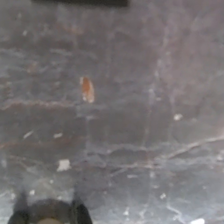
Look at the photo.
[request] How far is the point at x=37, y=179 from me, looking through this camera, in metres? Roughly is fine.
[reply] The point at x=37, y=179 sits about 0.09 metres away.
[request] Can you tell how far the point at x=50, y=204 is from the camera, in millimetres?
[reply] The camera is 97 millimetres from the point at x=50, y=204.
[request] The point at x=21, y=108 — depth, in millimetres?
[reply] Estimated at 71 millimetres.
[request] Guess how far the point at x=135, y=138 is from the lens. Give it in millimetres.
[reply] Somewhere near 85 millimetres.
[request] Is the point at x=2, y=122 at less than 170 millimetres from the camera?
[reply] Yes.
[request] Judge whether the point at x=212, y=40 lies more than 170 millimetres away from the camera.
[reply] No.
